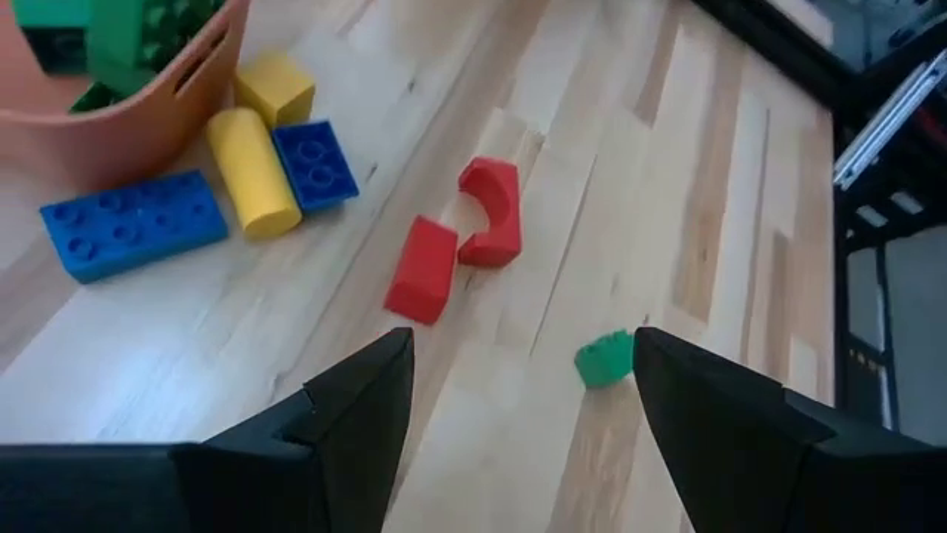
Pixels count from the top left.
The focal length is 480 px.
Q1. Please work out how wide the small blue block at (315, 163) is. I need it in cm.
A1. I'd say 3.1 cm.

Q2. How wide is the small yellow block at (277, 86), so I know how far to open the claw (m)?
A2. The small yellow block at (277, 86): about 0.040 m.

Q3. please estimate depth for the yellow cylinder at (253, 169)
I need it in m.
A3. About 0.235 m.

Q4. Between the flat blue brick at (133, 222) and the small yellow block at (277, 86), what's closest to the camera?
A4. The flat blue brick is closer.

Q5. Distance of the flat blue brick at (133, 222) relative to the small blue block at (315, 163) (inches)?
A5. I get 3.5 in.

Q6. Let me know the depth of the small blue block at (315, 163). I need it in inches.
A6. Maybe 10.1 in.

